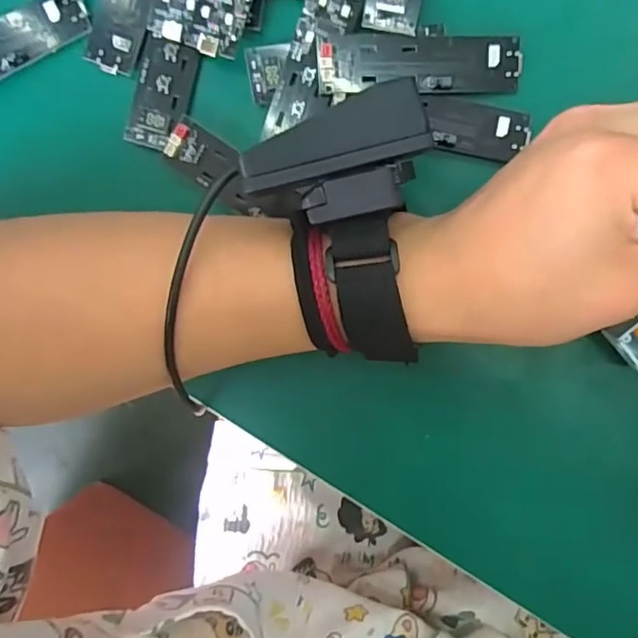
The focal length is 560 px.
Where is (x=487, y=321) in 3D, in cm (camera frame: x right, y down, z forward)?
(6.3, 0.1, 19.8)

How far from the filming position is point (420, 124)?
7.82 inches

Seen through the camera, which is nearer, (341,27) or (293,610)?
(341,27)

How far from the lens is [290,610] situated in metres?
0.322

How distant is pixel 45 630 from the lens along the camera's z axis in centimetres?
20.8

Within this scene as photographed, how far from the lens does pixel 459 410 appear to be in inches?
11.29

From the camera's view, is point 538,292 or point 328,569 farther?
point 328,569

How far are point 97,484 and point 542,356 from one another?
1.010m

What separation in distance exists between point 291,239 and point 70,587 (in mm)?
1064

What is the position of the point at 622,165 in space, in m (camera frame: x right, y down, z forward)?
(0.095, -0.047, 0.162)

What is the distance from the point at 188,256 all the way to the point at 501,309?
116mm

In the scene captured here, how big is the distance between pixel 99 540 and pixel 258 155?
3.510 feet

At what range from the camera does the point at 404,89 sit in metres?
0.200

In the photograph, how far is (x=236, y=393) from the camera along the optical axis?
0.289m

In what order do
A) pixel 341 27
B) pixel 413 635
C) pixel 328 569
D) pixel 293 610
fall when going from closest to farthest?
pixel 341 27
pixel 293 610
pixel 413 635
pixel 328 569

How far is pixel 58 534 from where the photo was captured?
1.045 m

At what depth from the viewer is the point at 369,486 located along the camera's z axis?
0.947ft

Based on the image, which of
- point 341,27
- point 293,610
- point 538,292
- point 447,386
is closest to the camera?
point 538,292

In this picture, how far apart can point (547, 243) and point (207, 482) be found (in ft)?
1.293

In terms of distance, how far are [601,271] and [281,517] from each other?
1.119ft

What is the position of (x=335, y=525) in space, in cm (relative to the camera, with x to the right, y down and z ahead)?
(1.7, 16.4, 44.5)

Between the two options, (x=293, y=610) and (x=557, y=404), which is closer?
(x=557, y=404)

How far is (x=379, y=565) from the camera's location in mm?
463
